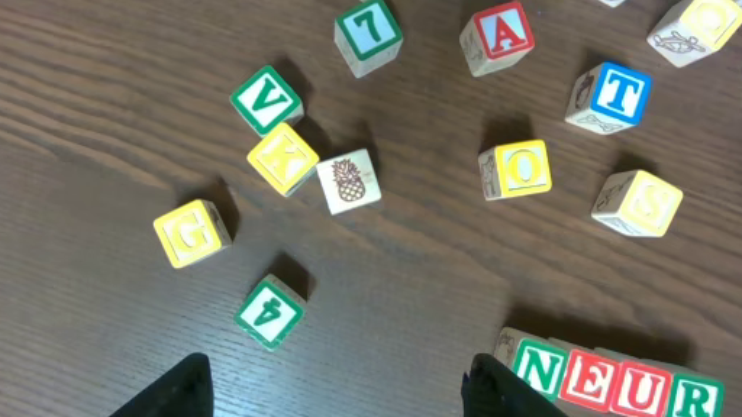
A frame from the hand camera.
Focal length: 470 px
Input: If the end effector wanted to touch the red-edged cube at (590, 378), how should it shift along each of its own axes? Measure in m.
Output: 0.145 right; 0.127 down; 0.126 forward
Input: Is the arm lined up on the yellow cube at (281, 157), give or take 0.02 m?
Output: No
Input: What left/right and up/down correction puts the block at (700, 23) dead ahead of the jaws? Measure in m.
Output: 0.213 right; 0.053 up
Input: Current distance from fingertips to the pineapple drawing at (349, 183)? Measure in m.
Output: 0.177
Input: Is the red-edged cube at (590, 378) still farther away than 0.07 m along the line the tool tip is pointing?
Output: Yes
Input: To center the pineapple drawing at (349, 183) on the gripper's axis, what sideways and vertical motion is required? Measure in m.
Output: 0.009 right; 0.028 down
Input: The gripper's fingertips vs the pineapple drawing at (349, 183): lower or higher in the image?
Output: Lower
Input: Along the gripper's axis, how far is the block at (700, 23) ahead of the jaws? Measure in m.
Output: 0.222
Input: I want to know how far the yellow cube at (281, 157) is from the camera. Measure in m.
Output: 0.264
